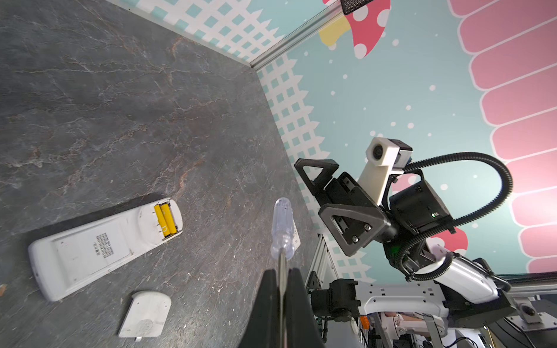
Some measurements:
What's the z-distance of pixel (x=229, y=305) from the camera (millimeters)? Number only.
360

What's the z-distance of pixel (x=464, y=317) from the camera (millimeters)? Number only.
416

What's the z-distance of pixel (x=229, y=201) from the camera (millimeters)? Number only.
433

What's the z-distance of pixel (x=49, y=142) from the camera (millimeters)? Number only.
218

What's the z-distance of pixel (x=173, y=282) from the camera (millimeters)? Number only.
289

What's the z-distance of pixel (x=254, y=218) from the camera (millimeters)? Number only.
495

